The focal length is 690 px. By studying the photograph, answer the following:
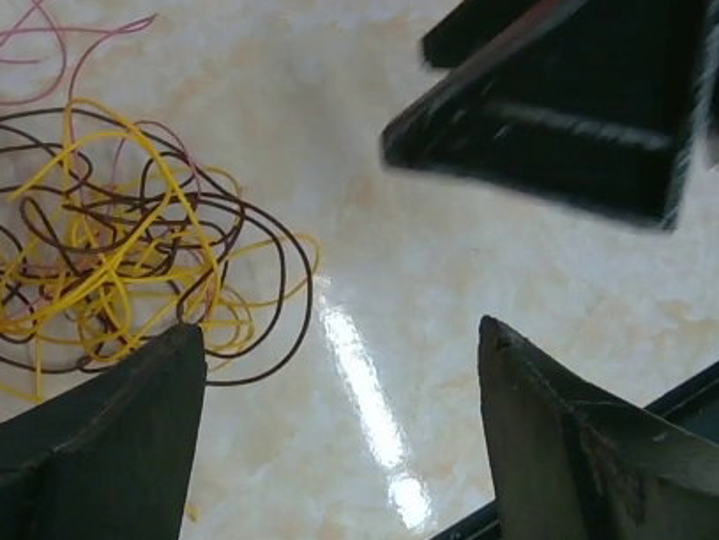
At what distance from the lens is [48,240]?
0.28 metres

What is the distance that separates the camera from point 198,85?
12.91 inches

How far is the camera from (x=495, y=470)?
0.431 feet

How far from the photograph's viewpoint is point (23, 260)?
288 millimetres

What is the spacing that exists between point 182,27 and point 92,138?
7.1 cm

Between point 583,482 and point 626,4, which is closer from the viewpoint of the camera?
point 583,482

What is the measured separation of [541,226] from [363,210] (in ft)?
0.37

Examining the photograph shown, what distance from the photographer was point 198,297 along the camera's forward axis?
0.32m

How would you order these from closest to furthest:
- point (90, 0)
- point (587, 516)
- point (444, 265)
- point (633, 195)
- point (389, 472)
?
1. point (587, 516)
2. point (633, 195)
3. point (90, 0)
4. point (389, 472)
5. point (444, 265)

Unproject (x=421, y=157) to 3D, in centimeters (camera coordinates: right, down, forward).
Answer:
(1.7, -3.2, 19.4)

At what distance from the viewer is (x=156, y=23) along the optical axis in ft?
1.06

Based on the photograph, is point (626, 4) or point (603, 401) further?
point (626, 4)

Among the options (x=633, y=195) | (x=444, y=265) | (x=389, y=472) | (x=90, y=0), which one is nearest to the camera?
(x=633, y=195)

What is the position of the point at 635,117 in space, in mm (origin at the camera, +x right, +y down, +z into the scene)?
(66, -37, 166)

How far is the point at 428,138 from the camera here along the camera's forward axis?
0.622 ft

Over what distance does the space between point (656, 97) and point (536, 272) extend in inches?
9.43

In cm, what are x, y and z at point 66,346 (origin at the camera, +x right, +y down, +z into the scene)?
(-12.6, 3.3, 29.3)

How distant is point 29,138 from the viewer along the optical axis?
28.1 centimetres

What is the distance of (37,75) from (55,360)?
12.7 centimetres

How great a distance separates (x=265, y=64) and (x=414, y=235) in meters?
0.12

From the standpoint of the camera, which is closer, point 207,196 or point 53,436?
point 53,436

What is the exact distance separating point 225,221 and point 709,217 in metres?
0.32

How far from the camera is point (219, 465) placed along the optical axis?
0.32 metres
